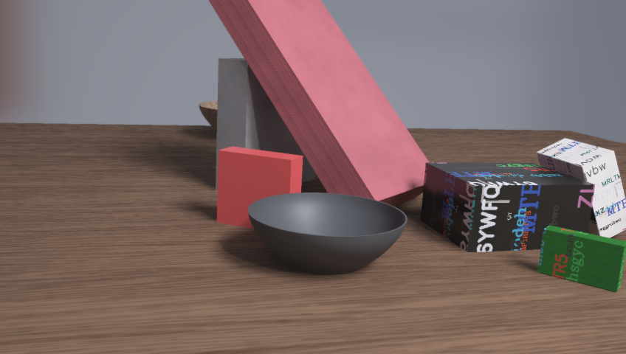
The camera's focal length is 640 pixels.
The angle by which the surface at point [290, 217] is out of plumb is 37 deg.
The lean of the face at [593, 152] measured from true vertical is 65 deg.
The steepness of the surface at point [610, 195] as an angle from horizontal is 90 deg.
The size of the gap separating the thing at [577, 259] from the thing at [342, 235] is 9 centimetres.
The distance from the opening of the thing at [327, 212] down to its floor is 3 centimetres.
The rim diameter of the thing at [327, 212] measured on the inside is 11 centimetres.
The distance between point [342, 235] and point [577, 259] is 16 centimetres.
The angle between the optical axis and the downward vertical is 78 deg.
